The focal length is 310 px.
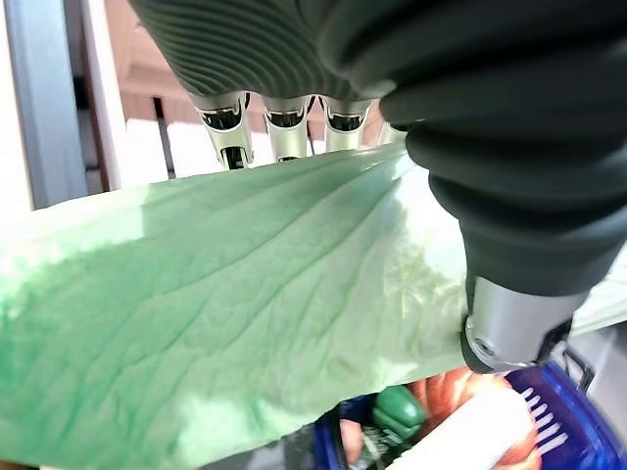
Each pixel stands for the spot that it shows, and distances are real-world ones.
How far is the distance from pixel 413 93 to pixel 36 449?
0.138 m

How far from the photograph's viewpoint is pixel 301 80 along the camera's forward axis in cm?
8.5

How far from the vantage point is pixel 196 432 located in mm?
101

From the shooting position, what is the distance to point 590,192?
4.9cm

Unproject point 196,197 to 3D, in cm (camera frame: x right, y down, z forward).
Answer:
(-5.1, -2.3, 12.6)

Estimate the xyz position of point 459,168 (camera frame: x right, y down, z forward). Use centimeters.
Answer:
(2.6, -1.6, 5.7)

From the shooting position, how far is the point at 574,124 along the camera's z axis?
1.69 inches

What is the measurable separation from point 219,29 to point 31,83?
19.4cm

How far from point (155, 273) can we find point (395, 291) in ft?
0.296

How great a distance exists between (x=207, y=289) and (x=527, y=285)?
10.0cm

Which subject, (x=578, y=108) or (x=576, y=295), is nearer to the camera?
(x=578, y=108)

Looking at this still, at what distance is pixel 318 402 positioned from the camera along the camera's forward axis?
111 millimetres

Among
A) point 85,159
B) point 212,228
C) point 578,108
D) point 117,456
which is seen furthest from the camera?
point 85,159

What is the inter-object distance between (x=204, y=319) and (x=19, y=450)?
0.063m

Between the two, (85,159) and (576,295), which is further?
(85,159)

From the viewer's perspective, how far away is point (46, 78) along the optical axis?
0.188m

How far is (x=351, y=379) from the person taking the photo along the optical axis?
111mm

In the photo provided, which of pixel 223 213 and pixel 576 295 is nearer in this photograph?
pixel 576 295

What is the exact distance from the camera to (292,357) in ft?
0.356

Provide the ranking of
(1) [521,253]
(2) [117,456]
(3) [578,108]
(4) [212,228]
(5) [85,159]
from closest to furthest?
(3) [578,108] → (1) [521,253] → (2) [117,456] → (4) [212,228] → (5) [85,159]

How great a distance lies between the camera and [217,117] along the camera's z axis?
12.1cm

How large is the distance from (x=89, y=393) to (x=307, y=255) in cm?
8.4

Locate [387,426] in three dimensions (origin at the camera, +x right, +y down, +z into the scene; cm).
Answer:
(11.4, 29.0, 51.6)
